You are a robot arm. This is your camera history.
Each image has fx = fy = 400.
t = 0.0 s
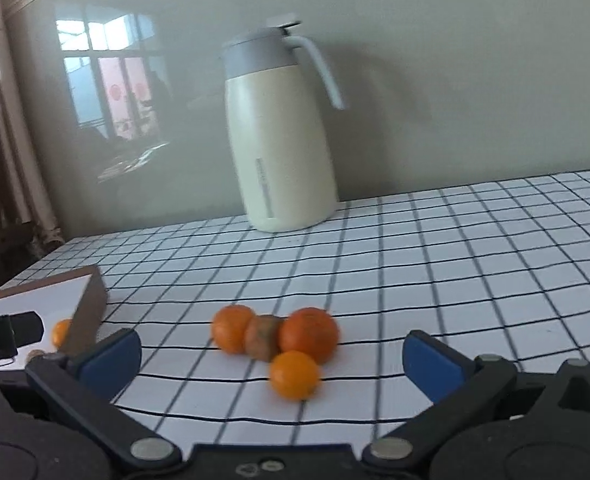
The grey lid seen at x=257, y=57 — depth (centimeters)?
The camera is 47.9 centimeters from the grey lid seen at x=257, y=57.
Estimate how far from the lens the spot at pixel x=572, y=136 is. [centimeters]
53.4 centimeters from the camera.
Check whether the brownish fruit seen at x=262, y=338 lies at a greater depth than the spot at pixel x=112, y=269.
no
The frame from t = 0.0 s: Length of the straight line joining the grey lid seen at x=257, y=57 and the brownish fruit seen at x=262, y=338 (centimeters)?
They're about 36.2 centimeters apart.
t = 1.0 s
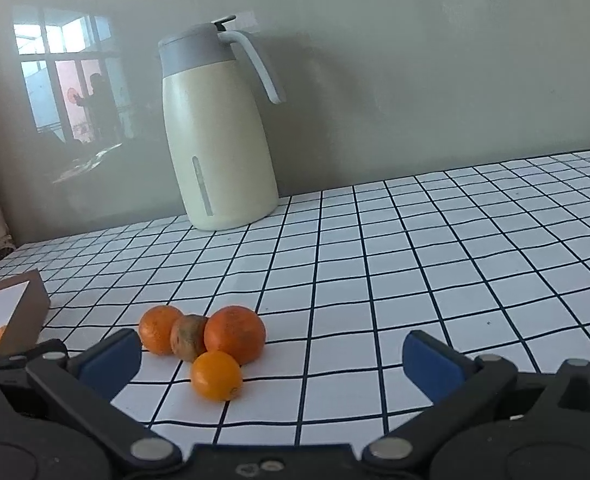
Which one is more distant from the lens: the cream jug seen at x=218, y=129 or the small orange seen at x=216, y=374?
The cream jug, by depth.
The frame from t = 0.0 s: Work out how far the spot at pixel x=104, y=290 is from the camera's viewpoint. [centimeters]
I'd say 43.3 centimeters.
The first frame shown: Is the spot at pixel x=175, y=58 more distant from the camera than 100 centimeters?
no
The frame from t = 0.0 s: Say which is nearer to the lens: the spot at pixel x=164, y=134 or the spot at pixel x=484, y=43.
The spot at pixel x=484, y=43 is closer.
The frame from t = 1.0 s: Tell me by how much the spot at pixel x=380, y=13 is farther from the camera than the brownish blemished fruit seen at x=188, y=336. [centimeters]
It's 26.2 centimeters deeper.
